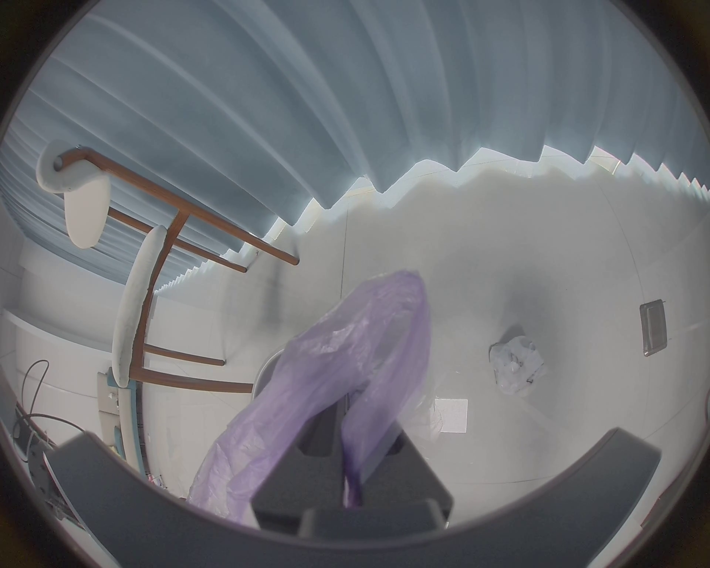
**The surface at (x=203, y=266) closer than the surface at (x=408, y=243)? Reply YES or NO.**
NO

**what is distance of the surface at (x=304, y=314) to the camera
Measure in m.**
0.577 m

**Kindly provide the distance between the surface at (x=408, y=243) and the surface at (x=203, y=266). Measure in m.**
1.402 m

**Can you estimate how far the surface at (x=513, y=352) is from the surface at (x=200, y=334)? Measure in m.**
1.334 m

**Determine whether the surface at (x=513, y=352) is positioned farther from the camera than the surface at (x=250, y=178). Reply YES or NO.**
NO

